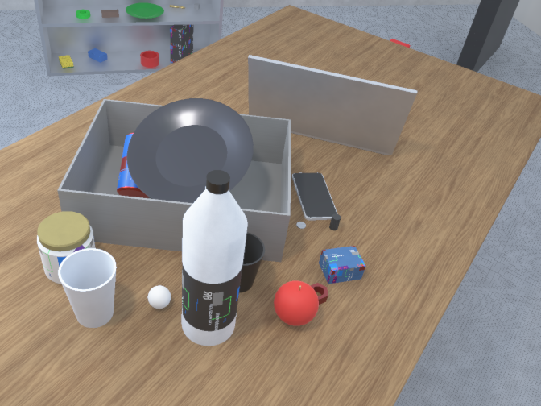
Which is nearer to the camera, would you say: the plate located at (x=188, y=148) or the jar located at (x=62, y=239)? The jar.
Which is more close to camera, the point at (x=229, y=308) or the point at (x=238, y=191)? The point at (x=229, y=308).
Please determine how far apart the cup located at (x=88, y=276) and the point at (x=348, y=392) are. (in centimeters) About 44.5 cm.
Is the ball located at (x=158, y=296) or is the point at (x=470, y=379) the farther one from the camera? The point at (x=470, y=379).
Please identify which of the cup located at (x=88, y=276) and the point at (x=180, y=147) is nearest the camera. The cup located at (x=88, y=276).
How far away from the viewer does the point at (x=369, y=359) sit (centimeters)? About 86.1 cm.
depth from camera for the point at (x=348, y=392)
(in centimeters) About 81.3 cm.
Estimate the camera's range to the point at (x=212, y=348). (in centimeters) About 84.0 cm.
